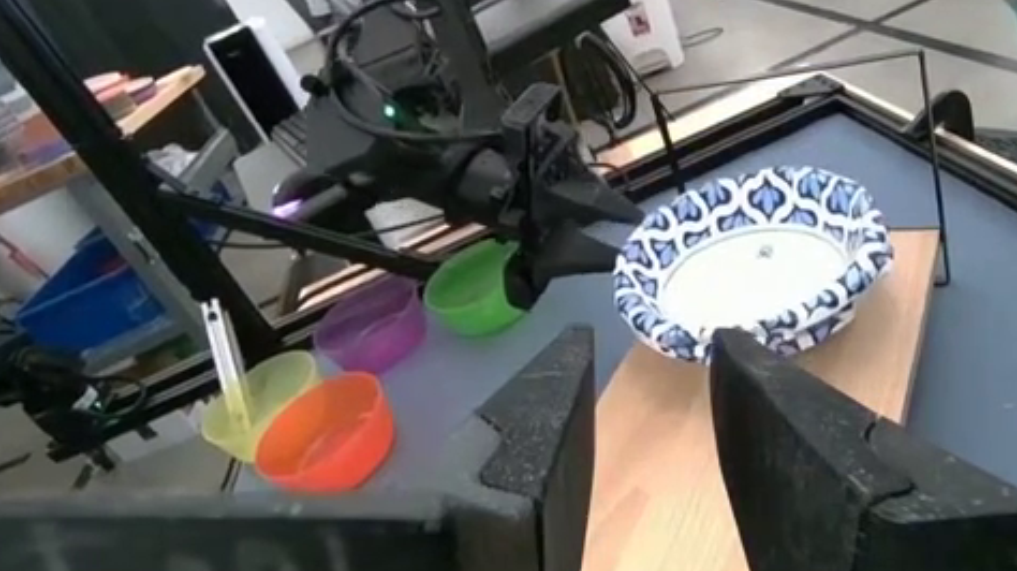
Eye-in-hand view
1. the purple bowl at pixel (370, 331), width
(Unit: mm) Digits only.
116
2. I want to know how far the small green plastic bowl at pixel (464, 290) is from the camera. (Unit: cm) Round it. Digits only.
77
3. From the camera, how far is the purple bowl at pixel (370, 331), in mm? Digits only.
768
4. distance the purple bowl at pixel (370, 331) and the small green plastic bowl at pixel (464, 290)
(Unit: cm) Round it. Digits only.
11
